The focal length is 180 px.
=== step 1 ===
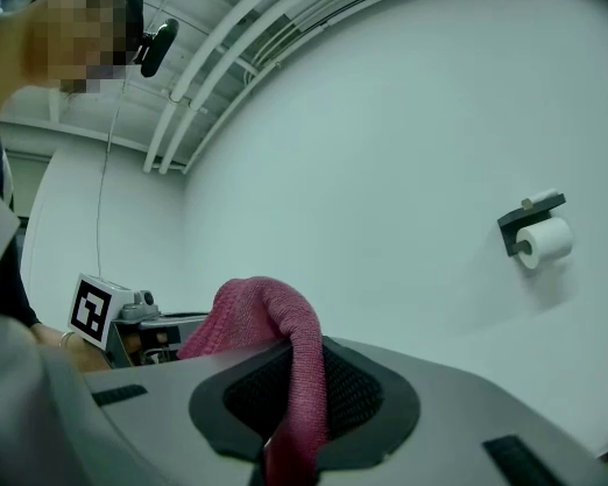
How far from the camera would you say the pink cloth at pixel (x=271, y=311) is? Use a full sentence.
The pink cloth at pixel (x=271, y=311) lies at roughly 4.1 inches from the camera.

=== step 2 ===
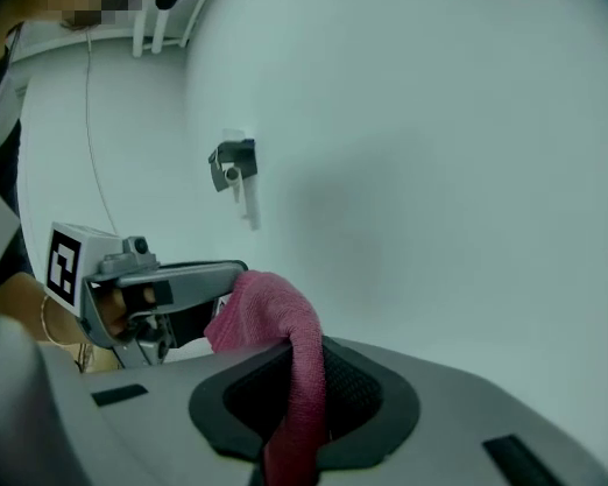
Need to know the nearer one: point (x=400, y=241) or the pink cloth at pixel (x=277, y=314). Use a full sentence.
Between point (x=400, y=241) and the pink cloth at pixel (x=277, y=314), the one more in the foreground is the pink cloth at pixel (x=277, y=314).

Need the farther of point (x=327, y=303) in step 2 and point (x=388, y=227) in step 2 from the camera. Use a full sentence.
Comparing point (x=327, y=303) in step 2 with point (x=388, y=227) in step 2, the object at greater depth is point (x=327, y=303) in step 2.

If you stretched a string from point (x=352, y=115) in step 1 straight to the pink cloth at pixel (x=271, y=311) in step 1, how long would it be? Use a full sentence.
The real-world distance between point (x=352, y=115) in step 1 and the pink cloth at pixel (x=271, y=311) in step 1 is approximately 30.8 inches.

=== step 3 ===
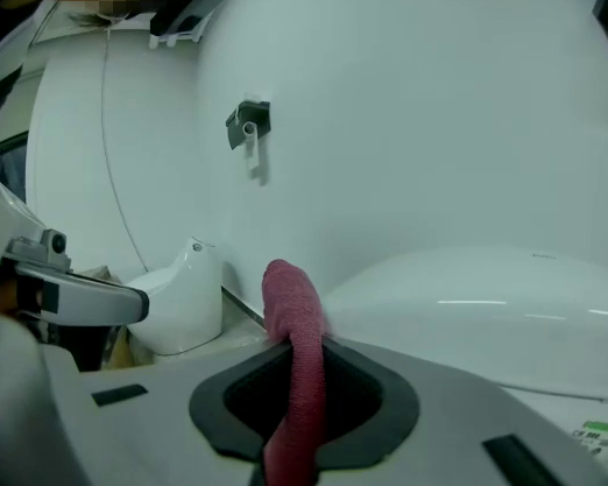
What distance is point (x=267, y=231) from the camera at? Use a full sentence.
The camera sees point (x=267, y=231) at a depth of 29.2 inches.

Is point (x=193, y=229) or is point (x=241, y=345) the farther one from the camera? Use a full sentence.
Ranking point (x=193, y=229) and point (x=241, y=345) by depth, the farther comes out as point (x=193, y=229).

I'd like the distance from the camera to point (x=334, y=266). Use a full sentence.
Point (x=334, y=266) has a depth from the camera of 20.3 inches.

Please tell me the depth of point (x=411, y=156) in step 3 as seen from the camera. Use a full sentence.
The distance between the lens and point (x=411, y=156) in step 3 is 11.9 inches.

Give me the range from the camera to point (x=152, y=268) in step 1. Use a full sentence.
In camera coordinates, point (x=152, y=268) in step 1 has a depth of 53.1 inches.

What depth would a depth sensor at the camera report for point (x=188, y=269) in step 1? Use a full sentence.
Point (x=188, y=269) in step 1 lies at roughly 58.8 inches from the camera.

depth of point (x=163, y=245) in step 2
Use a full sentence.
The z-distance from the camera to point (x=163, y=245) in step 2 is 47.9 inches.

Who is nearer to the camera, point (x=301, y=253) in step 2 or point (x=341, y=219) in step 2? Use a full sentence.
Looking at point (x=301, y=253) in step 2 and point (x=341, y=219) in step 2, the camera sits closer to point (x=341, y=219) in step 2.

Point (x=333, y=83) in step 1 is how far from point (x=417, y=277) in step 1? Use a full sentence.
The distance separating point (x=417, y=277) in step 1 and point (x=333, y=83) in step 1 is roughly 36.5 inches.

